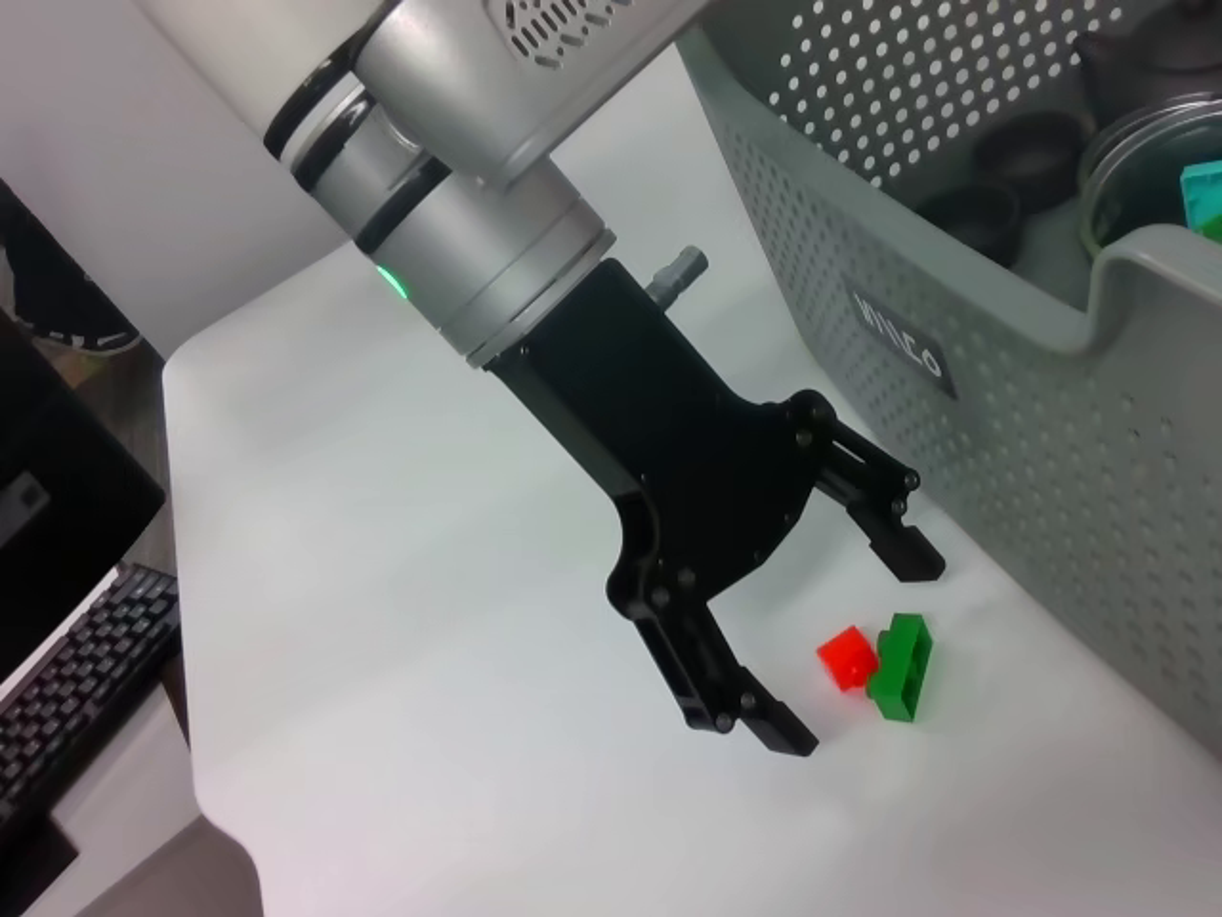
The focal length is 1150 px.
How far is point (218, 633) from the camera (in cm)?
54.0
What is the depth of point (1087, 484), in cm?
27.3
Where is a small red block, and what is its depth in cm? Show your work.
Pixel: (846, 660)
Edges: (834, 636), (866, 684)
Size in pixels = sqrt((866 - 834)^2 + (684 - 636)^2) = 58 px
Physical size: about 1.8 cm
Depth = focal length * physical size / size in pixels = 1150 * 1.8 / 58 = 35.7 cm
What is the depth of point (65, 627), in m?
0.92
